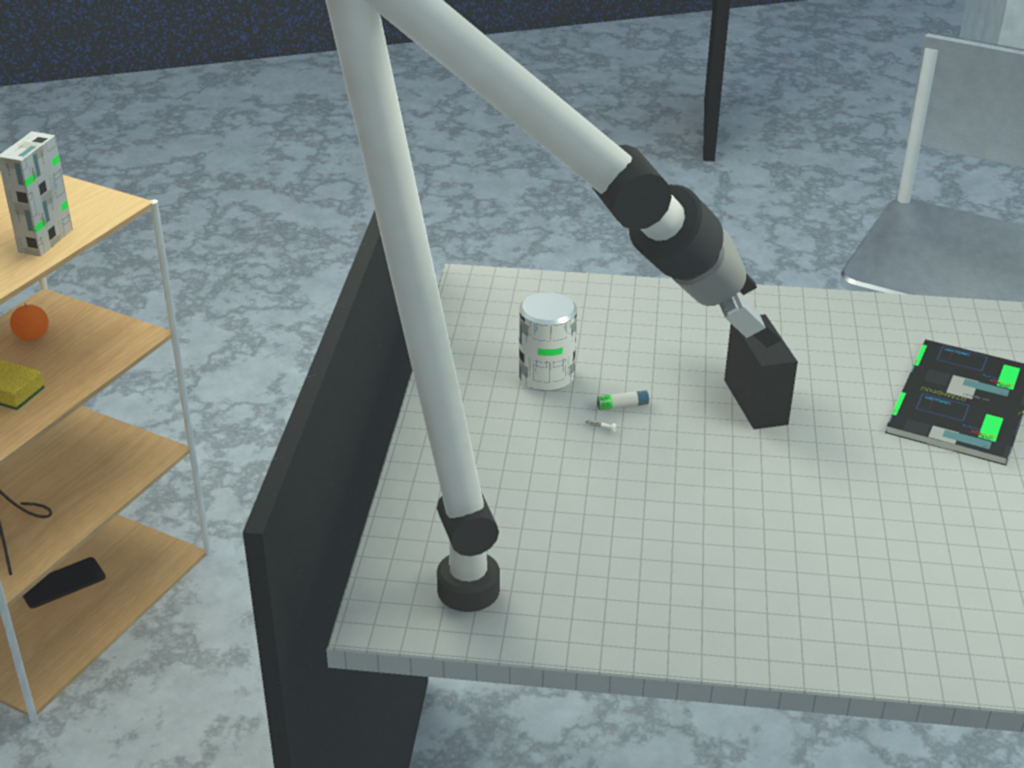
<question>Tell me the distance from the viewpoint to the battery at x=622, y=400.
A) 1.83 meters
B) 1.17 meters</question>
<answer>A</answer>
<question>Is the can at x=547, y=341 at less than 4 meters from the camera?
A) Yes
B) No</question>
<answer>A</answer>
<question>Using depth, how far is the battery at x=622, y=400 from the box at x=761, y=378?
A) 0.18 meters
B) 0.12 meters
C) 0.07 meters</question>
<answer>A</answer>
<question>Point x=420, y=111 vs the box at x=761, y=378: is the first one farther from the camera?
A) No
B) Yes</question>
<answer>B</answer>
